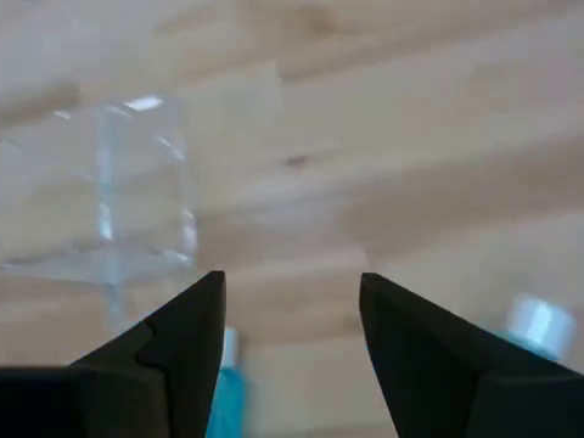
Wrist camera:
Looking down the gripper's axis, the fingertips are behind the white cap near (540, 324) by 5.0 cm.
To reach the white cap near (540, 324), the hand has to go right.
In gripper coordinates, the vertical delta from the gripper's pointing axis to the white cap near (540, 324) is 4.8 cm down.
